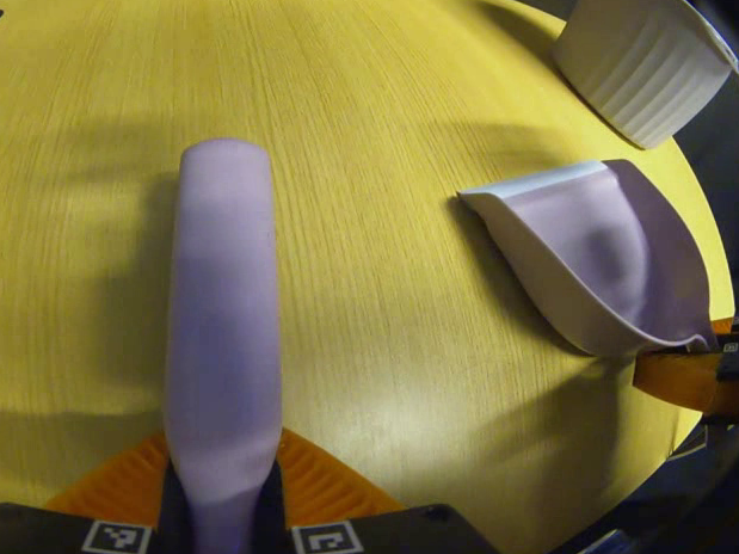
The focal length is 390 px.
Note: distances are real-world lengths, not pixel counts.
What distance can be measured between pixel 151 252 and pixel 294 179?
0.276ft

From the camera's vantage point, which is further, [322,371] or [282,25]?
[282,25]

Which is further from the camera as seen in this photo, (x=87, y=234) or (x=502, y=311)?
(x=502, y=311)

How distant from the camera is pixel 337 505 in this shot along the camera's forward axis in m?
0.091

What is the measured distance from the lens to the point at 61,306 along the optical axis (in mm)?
130

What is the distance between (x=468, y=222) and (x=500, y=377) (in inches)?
3.80

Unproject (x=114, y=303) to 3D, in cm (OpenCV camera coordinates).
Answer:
(-11.0, 1.5, 14.0)

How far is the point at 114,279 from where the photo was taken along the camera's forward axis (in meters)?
0.143

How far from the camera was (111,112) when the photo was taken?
16.7cm

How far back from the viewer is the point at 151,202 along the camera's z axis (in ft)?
0.526

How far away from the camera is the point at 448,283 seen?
0.198 meters

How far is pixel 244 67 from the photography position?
20.8cm

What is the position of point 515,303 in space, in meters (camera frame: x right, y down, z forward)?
(0.086, 0.018, 0.209)

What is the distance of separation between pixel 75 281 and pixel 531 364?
0.244 meters

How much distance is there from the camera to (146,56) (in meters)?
0.189

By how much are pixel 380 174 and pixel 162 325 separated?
0.144 meters
